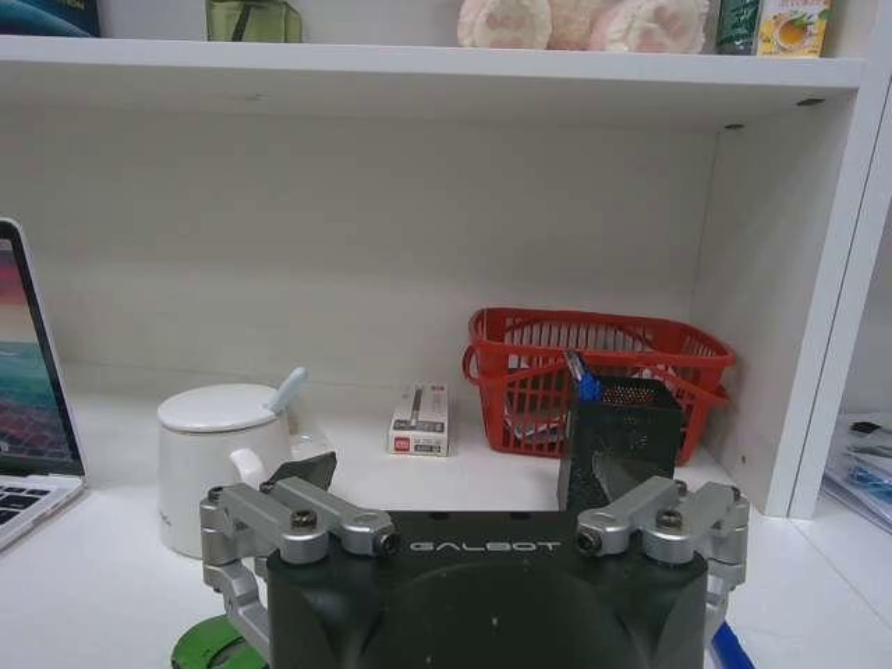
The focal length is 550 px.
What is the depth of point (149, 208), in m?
0.678
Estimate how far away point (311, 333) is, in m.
0.696
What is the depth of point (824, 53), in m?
0.405
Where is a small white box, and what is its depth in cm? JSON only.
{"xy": [420, 420], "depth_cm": 55.3}
